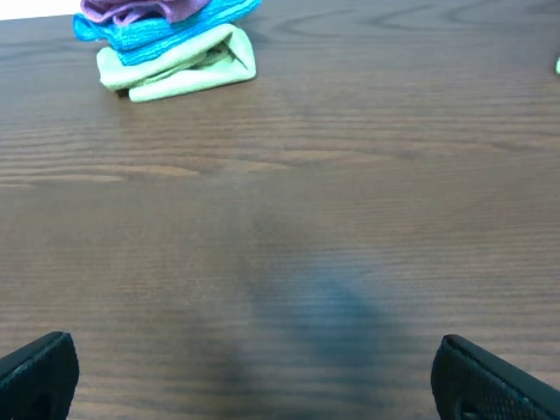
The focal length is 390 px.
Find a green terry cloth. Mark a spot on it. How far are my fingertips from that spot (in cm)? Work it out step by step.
Where the fingertips would meet: pixel (246, 353), depth ~ 9.5 cm
Green terry cloth: pixel (212, 61), depth ~ 39.1 cm
Forward = object depth - fingertip depth = 39.1 - 9.5 = 29.6 cm
Right of the fingertips ~ -3.7 cm
Down from the fingertips ~ -19.0 cm
Straight-line distance = sqrt(forward**2 + right**2 + down**2) = sqrt(29.6**2 + (-3.7)**2 + (-19.0)**2) = 35.4 cm
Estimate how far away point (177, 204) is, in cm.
29.6
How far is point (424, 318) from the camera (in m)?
0.225
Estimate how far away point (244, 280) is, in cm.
24.9
